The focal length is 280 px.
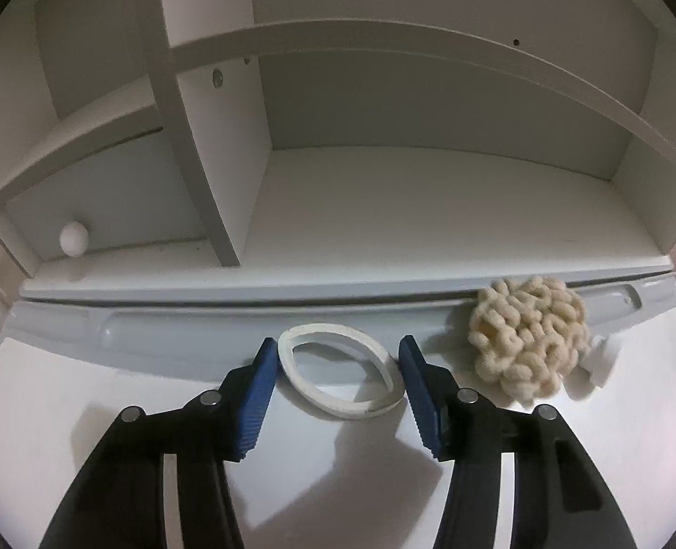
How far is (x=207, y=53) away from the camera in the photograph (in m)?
0.070

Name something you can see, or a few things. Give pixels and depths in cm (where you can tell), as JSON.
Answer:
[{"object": "upright divider", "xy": [197, 158], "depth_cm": 11.2}, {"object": "beige knotted puff", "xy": [528, 338], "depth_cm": 10.2}, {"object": "drawer knob", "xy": [74, 239]}, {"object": "white plastic ring", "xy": [340, 375]}, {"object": "grey rail", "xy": [151, 338], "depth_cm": 13.7}]

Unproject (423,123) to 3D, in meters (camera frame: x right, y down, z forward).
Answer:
(0.081, -0.142, 0.232)

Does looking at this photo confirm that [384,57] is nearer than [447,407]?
No

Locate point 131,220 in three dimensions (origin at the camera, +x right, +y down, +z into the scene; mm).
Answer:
(-131, -34, 143)

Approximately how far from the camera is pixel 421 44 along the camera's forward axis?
0.234 ft

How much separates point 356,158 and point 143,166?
0.176m

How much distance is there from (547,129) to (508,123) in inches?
2.25

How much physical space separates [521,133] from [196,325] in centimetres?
33.8

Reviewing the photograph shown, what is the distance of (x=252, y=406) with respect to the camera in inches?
3.26

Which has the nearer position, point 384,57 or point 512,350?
point 512,350

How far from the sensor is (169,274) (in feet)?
0.520

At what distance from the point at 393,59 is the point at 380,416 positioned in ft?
0.836

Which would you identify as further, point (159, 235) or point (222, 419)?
point (159, 235)

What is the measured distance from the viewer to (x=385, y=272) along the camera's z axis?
157 millimetres

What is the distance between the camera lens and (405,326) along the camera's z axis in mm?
141

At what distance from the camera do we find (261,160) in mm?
216

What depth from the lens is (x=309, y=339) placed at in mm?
130
